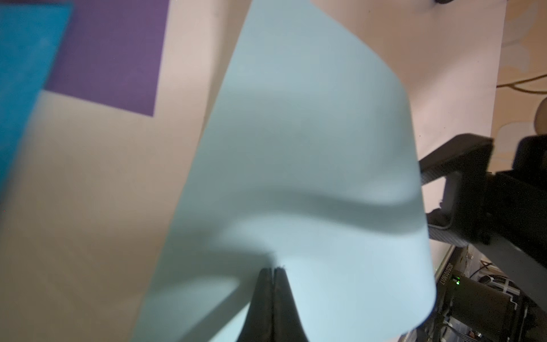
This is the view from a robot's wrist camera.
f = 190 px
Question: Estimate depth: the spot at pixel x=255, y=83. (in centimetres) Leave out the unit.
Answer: 7.3

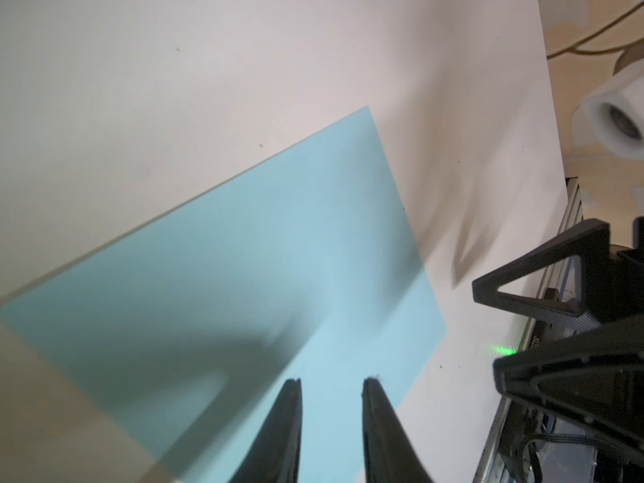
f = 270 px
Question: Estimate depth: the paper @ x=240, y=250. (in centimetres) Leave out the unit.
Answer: 9.9

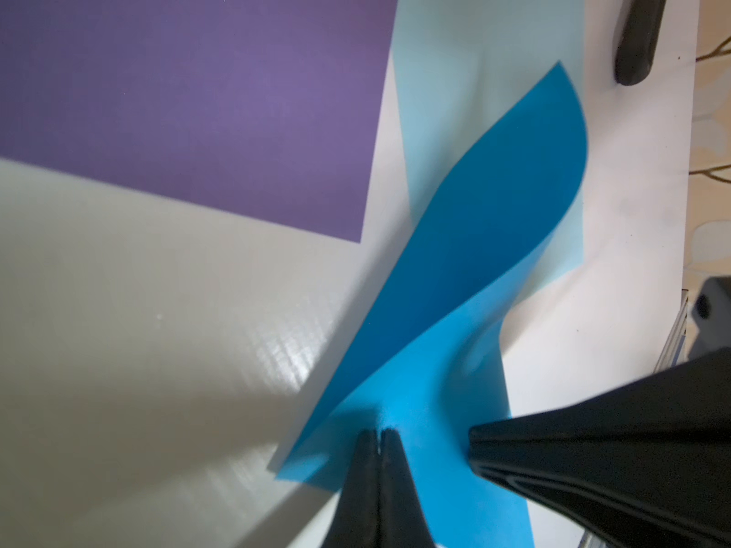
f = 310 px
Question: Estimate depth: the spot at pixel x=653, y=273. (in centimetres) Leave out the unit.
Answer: 32.0

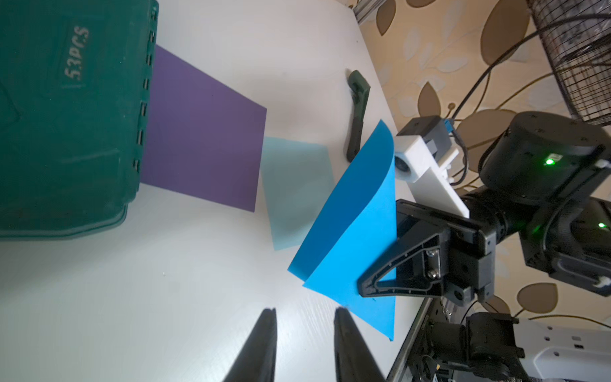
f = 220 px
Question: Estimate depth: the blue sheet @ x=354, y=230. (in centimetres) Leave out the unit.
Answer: 16.8

